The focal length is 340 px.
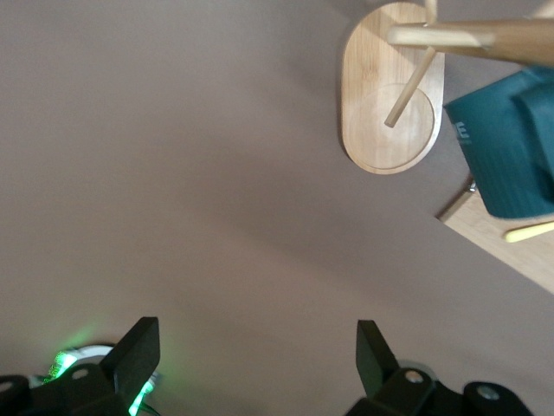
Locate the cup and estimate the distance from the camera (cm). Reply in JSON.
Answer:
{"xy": [506, 147], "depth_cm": 21.9}

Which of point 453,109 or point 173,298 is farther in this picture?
point 173,298

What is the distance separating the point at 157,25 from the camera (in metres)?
0.404

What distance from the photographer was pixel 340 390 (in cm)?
76.1

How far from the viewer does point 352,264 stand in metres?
0.589

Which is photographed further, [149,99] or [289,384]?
[289,384]

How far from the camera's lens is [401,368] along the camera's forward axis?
0.372 ft

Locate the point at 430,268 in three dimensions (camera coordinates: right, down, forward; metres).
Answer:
(0.270, 0.101, 0.599)

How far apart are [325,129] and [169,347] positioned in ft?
1.725

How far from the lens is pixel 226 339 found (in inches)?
26.31

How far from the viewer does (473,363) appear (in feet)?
2.403

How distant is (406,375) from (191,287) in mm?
540

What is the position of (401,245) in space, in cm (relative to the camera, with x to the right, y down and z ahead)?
(20.8, 5.8, 57.2)

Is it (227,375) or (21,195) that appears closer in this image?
(21,195)

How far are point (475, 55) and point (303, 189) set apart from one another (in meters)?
0.303

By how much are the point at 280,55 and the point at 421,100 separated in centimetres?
20.0

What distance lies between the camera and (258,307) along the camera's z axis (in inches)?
24.75

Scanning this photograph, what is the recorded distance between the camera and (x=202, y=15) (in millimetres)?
401
